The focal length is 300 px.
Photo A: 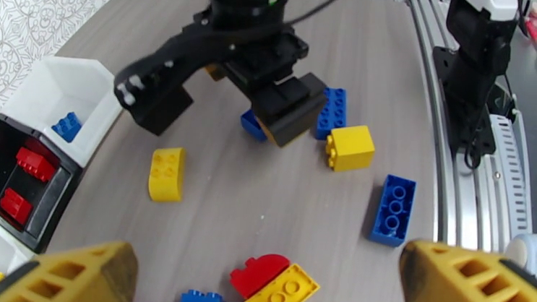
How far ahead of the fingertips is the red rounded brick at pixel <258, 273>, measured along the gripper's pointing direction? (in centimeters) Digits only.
7.5
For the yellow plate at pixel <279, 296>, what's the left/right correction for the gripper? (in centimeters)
right: 1.1
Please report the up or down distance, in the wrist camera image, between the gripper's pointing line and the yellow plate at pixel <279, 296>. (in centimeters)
down: 14.7
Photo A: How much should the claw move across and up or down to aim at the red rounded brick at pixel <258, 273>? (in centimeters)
left: 0.5 / down: 12.2
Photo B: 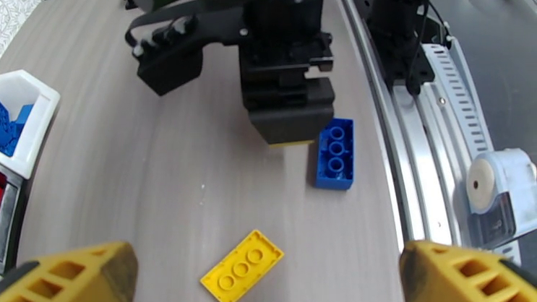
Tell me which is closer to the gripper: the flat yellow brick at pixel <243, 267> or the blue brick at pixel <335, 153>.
flat yellow brick
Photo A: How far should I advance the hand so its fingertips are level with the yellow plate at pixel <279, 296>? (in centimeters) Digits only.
6.5
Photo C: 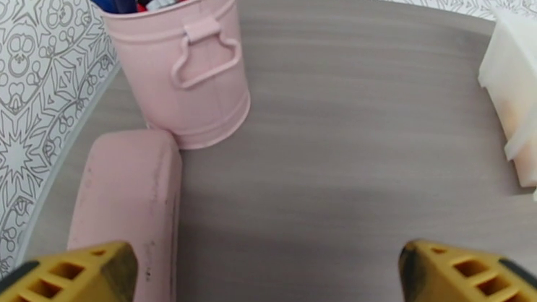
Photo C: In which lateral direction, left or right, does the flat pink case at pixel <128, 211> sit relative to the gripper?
left
